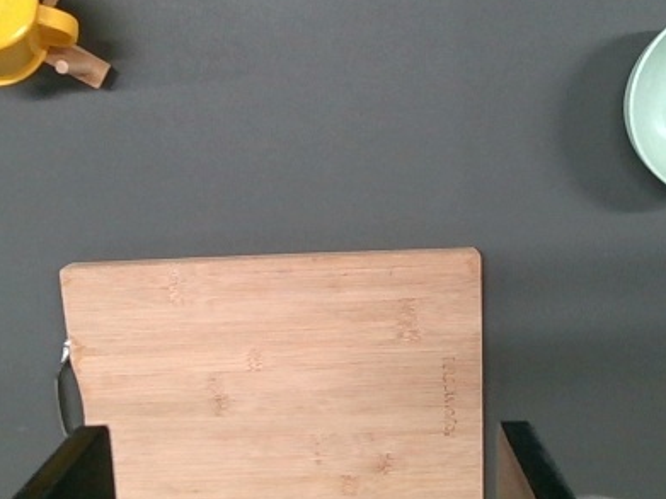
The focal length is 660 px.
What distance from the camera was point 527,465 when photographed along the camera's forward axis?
128mm

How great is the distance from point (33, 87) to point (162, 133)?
0.11 metres

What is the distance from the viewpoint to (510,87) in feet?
1.61

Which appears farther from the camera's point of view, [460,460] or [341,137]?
[460,460]

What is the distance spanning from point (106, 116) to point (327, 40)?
0.18 meters

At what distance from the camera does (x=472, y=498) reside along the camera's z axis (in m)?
0.56

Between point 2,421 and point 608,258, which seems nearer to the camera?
point 608,258

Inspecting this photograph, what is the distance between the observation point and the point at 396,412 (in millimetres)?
541

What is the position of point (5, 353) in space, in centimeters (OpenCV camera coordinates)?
(-27.2, 8.6, 55.9)

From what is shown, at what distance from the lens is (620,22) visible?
478 millimetres

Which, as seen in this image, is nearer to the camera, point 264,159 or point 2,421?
point 264,159

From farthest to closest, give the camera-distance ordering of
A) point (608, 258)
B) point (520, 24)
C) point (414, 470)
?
point (414, 470)
point (608, 258)
point (520, 24)

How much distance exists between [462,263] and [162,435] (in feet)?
0.93

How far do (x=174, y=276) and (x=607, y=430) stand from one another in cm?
37.7

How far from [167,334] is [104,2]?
0.26 meters

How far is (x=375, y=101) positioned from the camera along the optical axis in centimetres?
49.9

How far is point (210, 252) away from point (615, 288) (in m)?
0.33

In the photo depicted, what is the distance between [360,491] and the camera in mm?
559

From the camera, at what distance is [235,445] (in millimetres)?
555

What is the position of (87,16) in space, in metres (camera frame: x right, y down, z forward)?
(-0.186, -0.177, 0.495)

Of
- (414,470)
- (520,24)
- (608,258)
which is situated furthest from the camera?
(414,470)

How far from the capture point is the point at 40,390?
22.26 inches

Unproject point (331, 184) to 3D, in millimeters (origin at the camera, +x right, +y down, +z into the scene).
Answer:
(-1, -51, 515)
